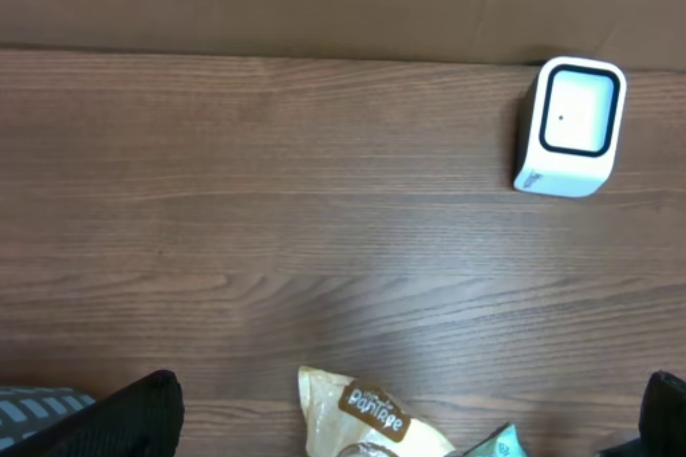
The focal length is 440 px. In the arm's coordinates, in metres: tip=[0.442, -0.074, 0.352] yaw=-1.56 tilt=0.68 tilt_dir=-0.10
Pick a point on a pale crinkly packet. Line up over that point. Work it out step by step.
Pale crinkly packet: pixel (371, 444)
Going straight down, the gripper lands at: (372, 352)
Error right in the picture ≈ 0.001 m
Error up in the picture ≈ -0.077 m
Picture right, in the arm's axes = (cos(yaw), sin(yaw)) = (cos(-1.56), sin(-1.56)) = (0.011, -1.000)
Picture up, in the arm's axes = (-sin(yaw), cos(yaw)) = (1.000, 0.011)
Move = error right × picture right + error up × picture up = 0.001 × (0.011, -1.000) + (-0.077) × (1.000, 0.011) = (-0.077, -0.002) m
Target = tip + move = (0.442, -0.074) + (-0.077, -0.002) = (0.365, -0.076) m
Length of the move = √((-0.077)² + (-0.002)²) = 0.077 m
Lined up to begin with (within 0.02 m)? 0.077 ≥ 0.02, so no
